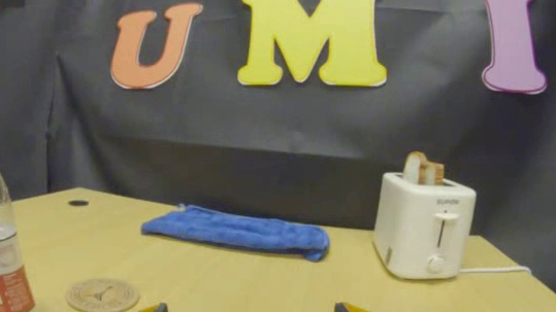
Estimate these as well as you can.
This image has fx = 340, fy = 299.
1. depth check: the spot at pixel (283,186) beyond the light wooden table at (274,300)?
yep
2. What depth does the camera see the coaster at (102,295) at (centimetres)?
34.7 cm
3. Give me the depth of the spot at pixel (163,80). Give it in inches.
34.1 in
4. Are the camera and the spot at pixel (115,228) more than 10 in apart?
yep
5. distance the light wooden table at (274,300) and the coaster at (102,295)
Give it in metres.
0.231 m
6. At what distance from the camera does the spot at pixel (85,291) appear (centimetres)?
34.6 cm
